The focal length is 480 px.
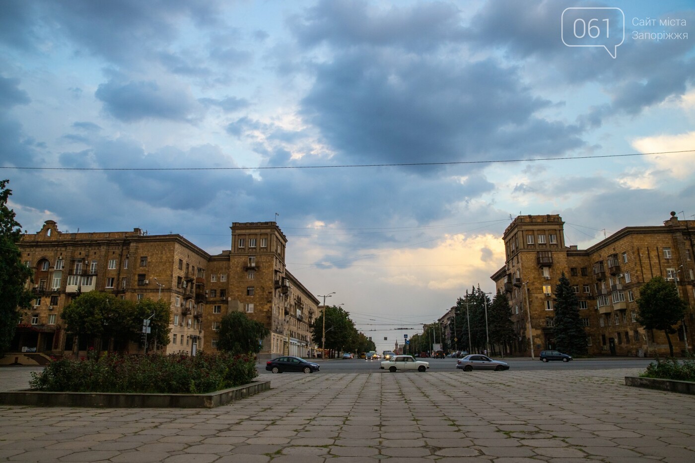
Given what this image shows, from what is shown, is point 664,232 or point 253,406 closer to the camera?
point 253,406

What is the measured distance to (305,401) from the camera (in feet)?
46.5

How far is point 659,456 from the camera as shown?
20.1 ft

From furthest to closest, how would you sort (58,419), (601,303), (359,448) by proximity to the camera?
(601,303)
(58,419)
(359,448)

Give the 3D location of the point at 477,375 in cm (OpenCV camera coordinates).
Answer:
(788, 874, 2877)

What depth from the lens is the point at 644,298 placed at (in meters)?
50.7

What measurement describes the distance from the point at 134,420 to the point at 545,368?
32314 mm

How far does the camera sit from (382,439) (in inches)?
304

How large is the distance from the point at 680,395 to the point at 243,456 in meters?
13.4

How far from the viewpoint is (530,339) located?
70375 millimetres

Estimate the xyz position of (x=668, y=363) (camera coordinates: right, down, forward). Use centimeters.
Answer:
(1089, 448, 1614)

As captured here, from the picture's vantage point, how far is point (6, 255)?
3984 cm

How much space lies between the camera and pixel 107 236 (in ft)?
218

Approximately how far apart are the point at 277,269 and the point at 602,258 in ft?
162

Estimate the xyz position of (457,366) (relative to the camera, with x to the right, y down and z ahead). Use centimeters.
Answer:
(882, 1087, 3816)

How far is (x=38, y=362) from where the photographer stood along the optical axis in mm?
54562

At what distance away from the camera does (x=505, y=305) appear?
79438 mm

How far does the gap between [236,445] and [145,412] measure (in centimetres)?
508

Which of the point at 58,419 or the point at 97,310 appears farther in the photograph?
the point at 97,310

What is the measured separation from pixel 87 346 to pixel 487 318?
57.3 meters

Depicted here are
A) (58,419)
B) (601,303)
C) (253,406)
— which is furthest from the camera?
(601,303)

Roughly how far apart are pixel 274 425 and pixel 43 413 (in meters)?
5.77

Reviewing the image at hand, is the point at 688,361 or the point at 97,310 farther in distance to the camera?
the point at 97,310
